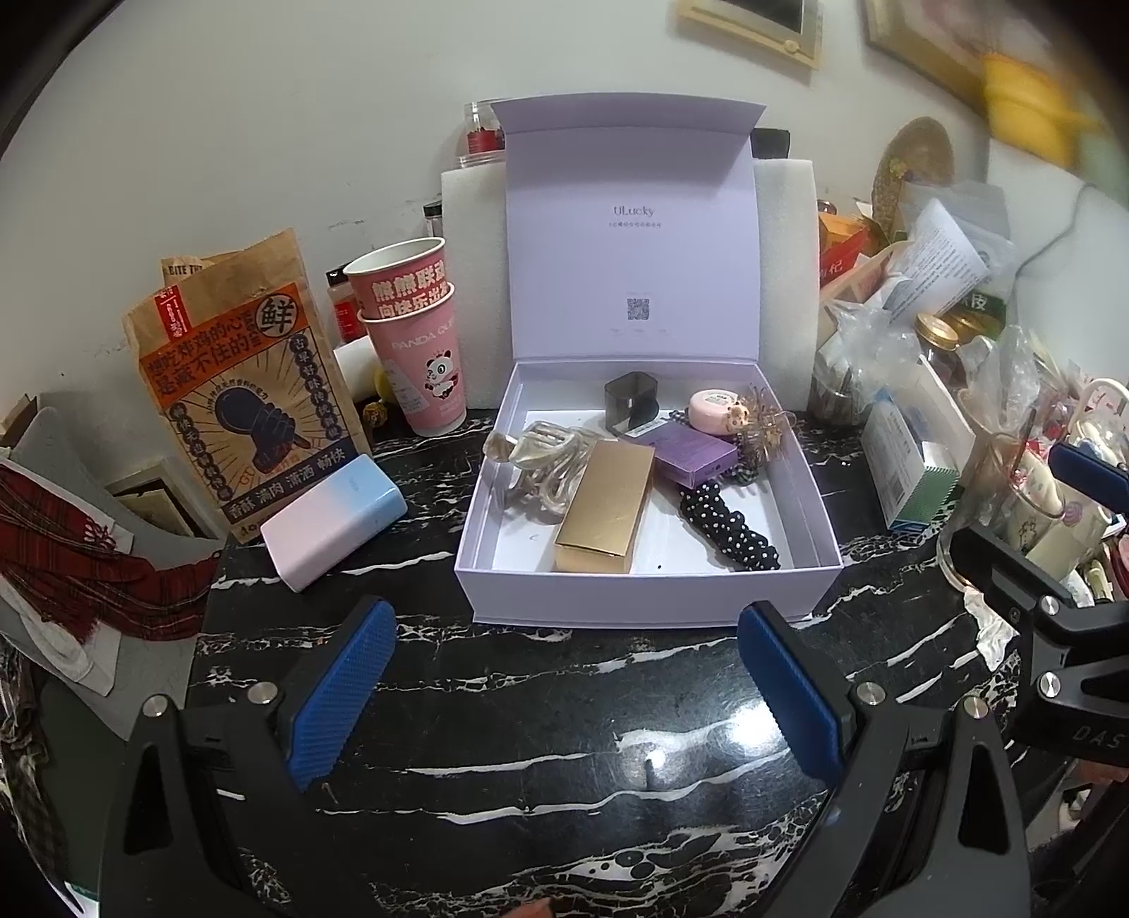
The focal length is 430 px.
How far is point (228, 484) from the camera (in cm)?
28.3
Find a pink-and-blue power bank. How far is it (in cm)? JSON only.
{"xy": [336, 518], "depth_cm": 29.8}
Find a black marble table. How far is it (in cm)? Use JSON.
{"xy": [565, 705], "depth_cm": 22.4}
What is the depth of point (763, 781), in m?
0.176
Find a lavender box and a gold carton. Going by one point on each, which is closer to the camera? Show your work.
Lavender box: pixel (650, 587), depth ≈ 22.3 cm
Gold carton: pixel (607, 504), depth ≈ 27.6 cm
Comparison: 22.3 < 27.6
Answer: lavender box
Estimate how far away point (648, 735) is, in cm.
20.7
